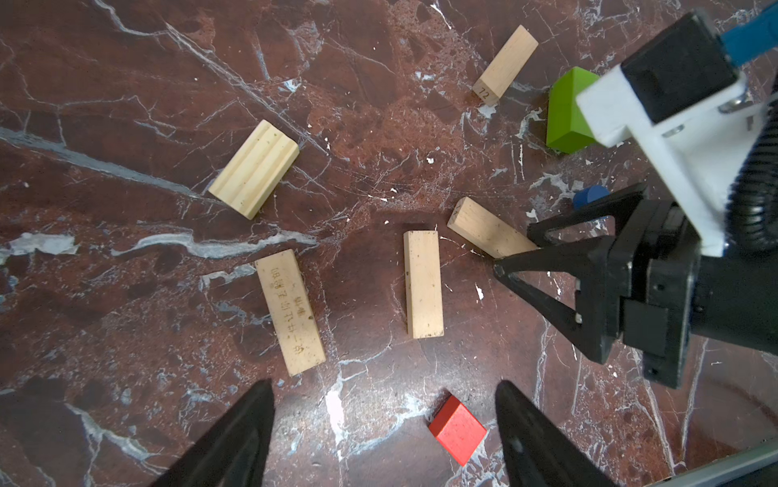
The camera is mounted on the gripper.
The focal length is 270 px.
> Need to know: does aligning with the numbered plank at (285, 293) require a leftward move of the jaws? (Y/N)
Y.
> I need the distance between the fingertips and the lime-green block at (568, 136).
26.7 cm.
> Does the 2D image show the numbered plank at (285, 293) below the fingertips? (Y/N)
N.
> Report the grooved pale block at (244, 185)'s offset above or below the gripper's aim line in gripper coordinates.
Up by 3.7 cm.
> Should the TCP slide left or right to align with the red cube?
Right.
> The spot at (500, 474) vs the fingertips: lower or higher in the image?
Lower.
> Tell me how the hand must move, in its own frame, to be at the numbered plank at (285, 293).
Left by 6.7 cm; down by 2.4 cm; forward by 9.0 cm.
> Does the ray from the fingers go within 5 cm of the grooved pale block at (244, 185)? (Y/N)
N.
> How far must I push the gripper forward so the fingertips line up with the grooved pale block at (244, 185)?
12.2 cm.
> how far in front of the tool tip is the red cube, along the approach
6.0 cm.
